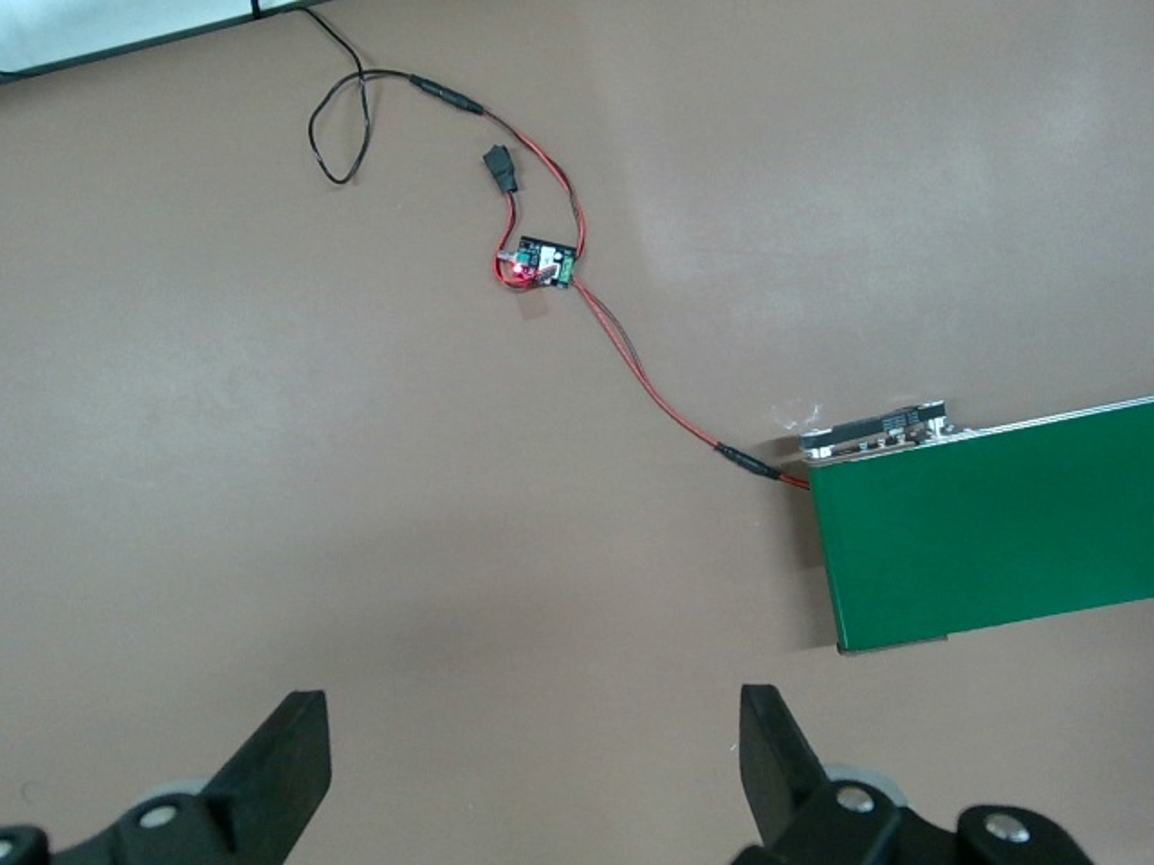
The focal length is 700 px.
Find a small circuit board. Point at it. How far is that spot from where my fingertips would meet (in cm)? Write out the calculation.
Where the fingertips would meet: pixel (538, 704), depth: about 16.4 cm
Small circuit board: pixel (547, 260), depth: about 58.8 cm
Ahead = object depth - fingertip depth = 58.8 - 16.4 = 42.4 cm
Right of the fingertips: about -2.0 cm
Down from the fingertips: about -21.4 cm
Straight-line distance = sqrt(ahead^2 + right^2 + down^2) = sqrt(42.4^2 + (-2.0)^2 + (-21.4)^2) = 47.5 cm
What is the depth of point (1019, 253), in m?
0.572
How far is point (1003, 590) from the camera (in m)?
0.529
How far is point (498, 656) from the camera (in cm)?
63.7
